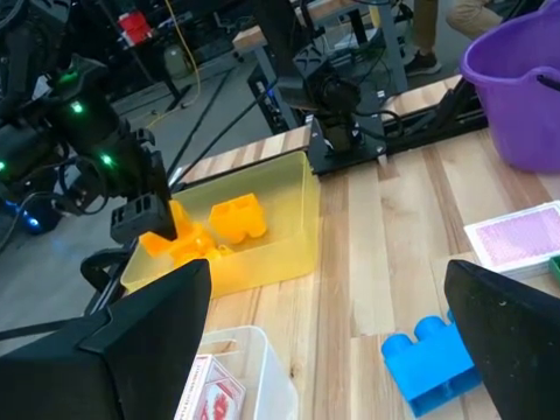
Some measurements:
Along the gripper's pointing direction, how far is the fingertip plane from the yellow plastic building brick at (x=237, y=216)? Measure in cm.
38.7 cm more.
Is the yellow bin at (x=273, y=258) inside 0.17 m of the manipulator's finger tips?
no
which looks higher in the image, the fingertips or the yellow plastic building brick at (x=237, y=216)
In the image, the yellow plastic building brick at (x=237, y=216) appears higher than the fingertips.
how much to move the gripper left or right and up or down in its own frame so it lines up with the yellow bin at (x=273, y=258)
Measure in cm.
Aligning the claw with the yellow bin at (x=273, y=258) in gripper coordinates takes 3.9 cm to the left and 14.0 cm down.
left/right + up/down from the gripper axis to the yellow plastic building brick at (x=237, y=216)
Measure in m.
The gripper should go 0.094 m to the left and 0.124 m down.
